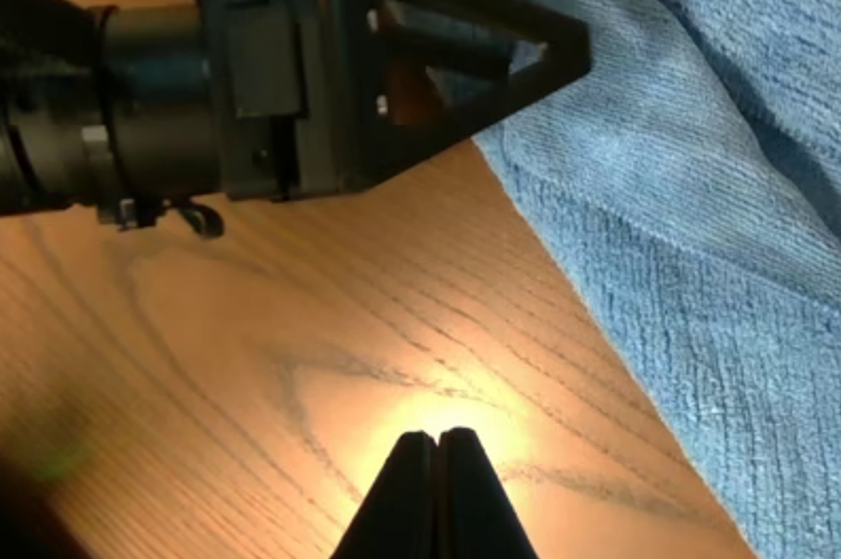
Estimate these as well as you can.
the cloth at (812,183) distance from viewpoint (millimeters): 217
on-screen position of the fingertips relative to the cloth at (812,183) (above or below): below
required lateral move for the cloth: right
